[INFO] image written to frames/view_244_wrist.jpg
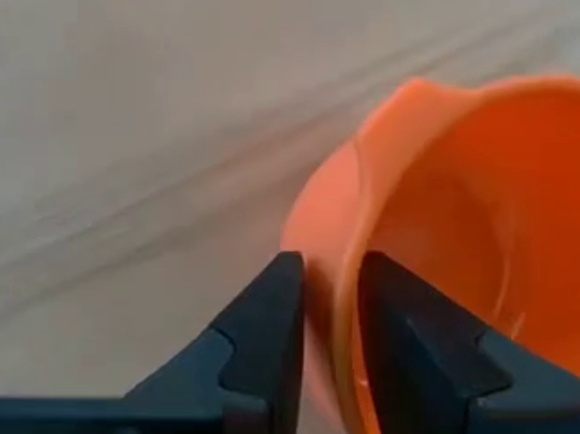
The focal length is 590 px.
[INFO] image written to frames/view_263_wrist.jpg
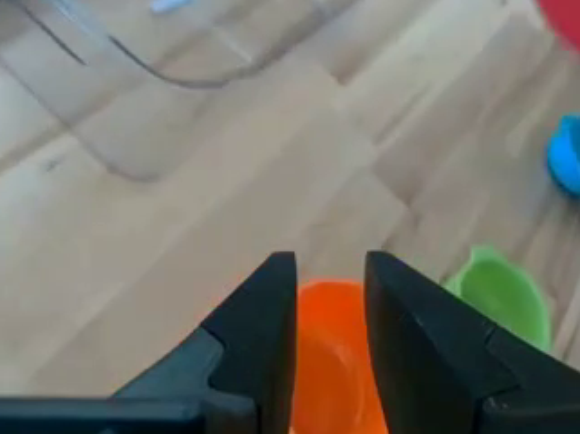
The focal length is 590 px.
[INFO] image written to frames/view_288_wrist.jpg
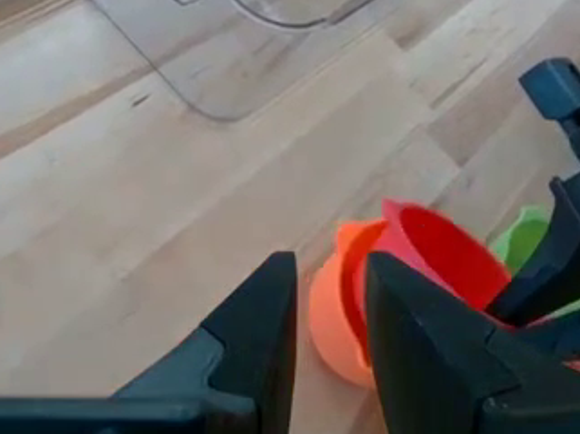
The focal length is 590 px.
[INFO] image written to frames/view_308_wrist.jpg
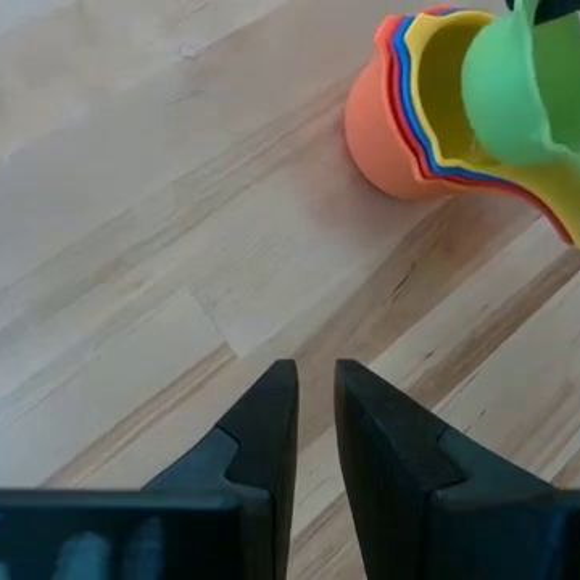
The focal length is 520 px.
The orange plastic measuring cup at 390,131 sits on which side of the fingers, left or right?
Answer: right
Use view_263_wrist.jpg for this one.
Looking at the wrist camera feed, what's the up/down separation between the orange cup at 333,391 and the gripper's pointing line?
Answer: down by 6.1 inches
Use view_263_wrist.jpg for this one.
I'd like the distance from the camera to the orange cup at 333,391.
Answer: 12.1 inches
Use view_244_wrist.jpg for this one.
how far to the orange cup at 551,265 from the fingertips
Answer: 2.5 inches
